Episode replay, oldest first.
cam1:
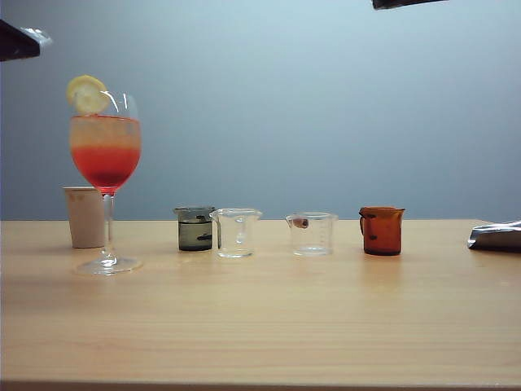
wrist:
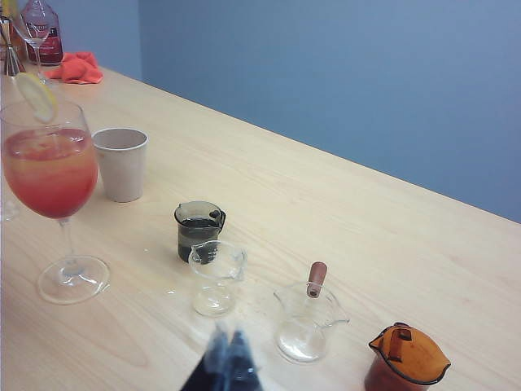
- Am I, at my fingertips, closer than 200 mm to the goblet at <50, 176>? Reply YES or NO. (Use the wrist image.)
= NO
